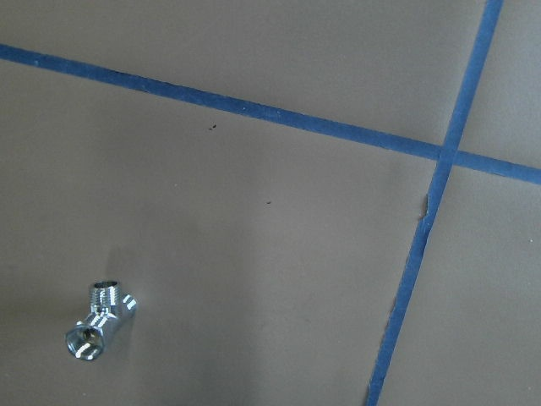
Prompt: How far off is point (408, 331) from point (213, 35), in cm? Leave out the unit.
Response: 25

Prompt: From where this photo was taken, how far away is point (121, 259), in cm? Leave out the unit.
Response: 29

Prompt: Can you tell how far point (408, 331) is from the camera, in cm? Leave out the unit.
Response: 28

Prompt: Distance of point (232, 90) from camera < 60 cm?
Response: yep

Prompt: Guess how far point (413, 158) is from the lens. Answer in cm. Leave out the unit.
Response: 26

